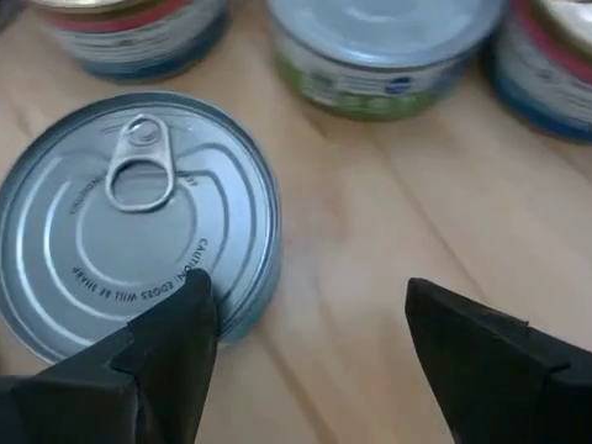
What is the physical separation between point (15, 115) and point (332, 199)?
12.3 centimetres

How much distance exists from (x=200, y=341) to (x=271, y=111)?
0.304 ft

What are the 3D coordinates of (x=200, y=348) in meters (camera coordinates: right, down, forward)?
(-0.021, 0.028, 0.088)

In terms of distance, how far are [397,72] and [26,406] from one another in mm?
124

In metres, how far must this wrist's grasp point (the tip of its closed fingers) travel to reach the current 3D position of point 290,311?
0.02

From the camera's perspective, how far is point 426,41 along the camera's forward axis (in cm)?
12.6

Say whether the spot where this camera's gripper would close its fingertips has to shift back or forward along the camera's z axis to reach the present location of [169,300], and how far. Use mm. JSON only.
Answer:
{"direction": "back", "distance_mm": 22}

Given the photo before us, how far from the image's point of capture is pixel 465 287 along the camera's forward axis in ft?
0.44

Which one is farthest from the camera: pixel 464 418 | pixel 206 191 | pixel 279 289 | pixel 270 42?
pixel 270 42

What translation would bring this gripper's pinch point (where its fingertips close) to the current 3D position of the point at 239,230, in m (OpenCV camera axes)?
(-0.021, -0.017, 0.000)

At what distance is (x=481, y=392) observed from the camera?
0.251ft

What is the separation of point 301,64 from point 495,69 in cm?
7.2

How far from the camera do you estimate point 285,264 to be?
0.14 meters

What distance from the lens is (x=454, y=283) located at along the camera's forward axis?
0.13 meters

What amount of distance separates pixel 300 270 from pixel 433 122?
7.4 centimetres

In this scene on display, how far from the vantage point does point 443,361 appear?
0.293 ft

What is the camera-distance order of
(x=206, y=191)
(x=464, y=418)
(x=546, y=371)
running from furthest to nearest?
(x=206, y=191), (x=464, y=418), (x=546, y=371)

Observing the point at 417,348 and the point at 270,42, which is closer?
the point at 417,348

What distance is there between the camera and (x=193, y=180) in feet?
0.37

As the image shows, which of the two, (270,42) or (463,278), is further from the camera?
(270,42)

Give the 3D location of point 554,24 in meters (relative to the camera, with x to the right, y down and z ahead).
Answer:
(0.077, -0.059, 0.123)

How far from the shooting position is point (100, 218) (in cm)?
10.9

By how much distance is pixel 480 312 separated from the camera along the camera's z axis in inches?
3.33

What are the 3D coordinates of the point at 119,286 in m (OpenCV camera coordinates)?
(-0.046, 0.017, 0.104)

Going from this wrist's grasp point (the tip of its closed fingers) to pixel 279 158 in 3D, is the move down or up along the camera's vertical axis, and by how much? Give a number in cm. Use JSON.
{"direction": "up", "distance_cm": 4.2}

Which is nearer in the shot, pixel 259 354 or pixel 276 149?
pixel 259 354

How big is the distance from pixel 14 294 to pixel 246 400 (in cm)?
7.2
